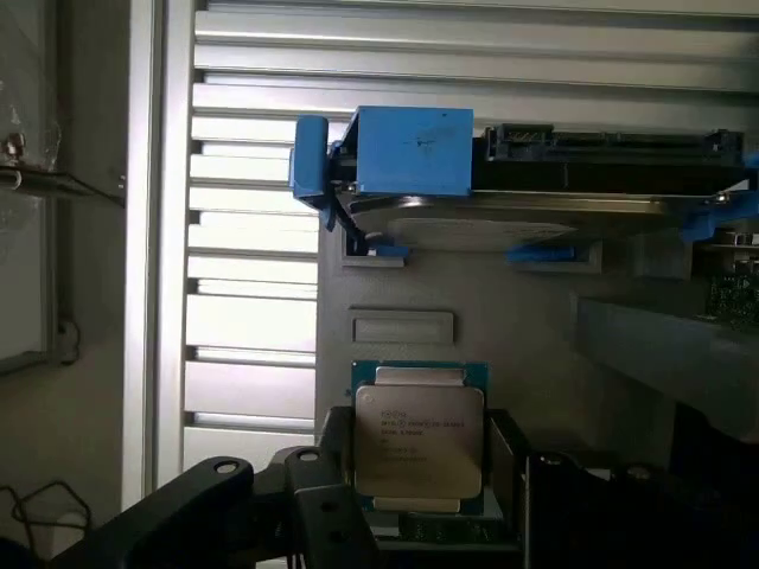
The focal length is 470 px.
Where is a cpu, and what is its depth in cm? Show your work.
Position in the image: (418, 433)
Edges: (417, 509), (420, 362)
Apparent span = sqrt((420 - 417)^2 + (509 - 362)^2) = 147 px
Physical span ≈ 4.5 cm
Depth = focal length * physical span / apparent span = 470 * 4.5 / 147 = 14.4 cm
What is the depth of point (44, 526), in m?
1.145
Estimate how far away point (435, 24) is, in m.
0.259
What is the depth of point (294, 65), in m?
0.263
